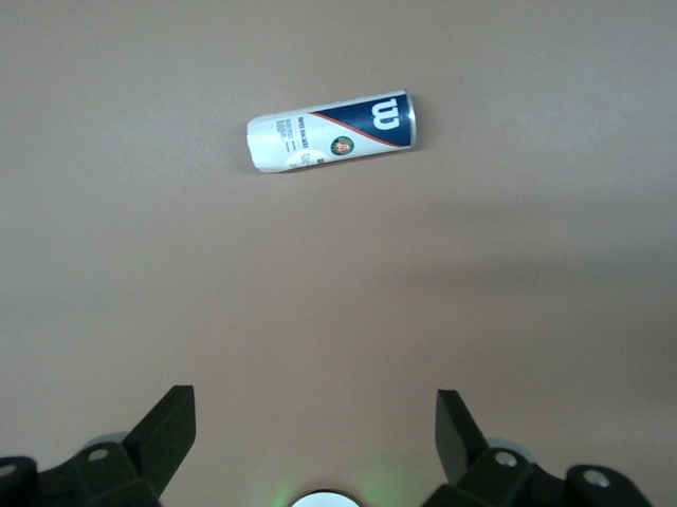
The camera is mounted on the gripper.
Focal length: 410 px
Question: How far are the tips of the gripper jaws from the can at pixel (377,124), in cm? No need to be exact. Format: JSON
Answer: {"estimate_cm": 41}

